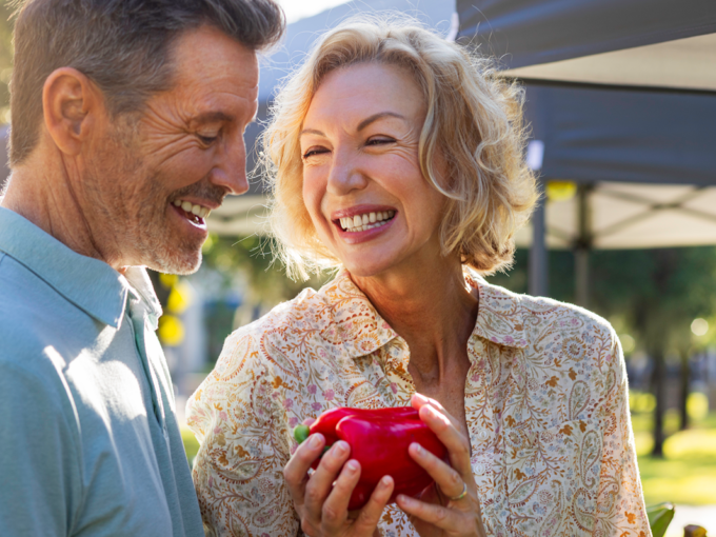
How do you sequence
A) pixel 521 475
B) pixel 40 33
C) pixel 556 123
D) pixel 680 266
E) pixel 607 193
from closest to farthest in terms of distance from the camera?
pixel 40 33 < pixel 521 475 < pixel 556 123 < pixel 607 193 < pixel 680 266

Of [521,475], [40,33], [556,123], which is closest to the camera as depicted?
[40,33]

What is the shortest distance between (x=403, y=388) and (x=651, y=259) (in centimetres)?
1296

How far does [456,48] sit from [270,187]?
0.91 m

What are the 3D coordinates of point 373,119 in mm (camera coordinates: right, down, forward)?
(44, -431, 2163)

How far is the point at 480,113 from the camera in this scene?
2.38m

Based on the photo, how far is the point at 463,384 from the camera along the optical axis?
2.35 meters

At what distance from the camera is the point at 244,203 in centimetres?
693

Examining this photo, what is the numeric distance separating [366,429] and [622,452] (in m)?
1.06

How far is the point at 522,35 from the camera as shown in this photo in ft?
7.33

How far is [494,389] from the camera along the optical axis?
7.63ft

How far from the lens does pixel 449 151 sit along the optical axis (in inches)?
92.0

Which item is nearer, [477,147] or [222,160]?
[222,160]

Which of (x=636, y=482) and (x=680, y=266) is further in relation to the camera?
(x=680, y=266)

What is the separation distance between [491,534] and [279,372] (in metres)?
0.75

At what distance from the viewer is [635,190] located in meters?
7.50

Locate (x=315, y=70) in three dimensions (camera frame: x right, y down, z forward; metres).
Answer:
(-0.13, -0.62, 2.34)

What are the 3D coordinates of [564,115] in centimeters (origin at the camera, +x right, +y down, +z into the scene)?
(116, -86, 421)

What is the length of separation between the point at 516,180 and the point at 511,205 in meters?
0.09

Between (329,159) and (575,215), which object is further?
(575,215)

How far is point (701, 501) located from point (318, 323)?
29.4ft

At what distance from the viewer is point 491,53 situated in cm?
247

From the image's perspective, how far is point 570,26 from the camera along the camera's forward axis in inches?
83.5
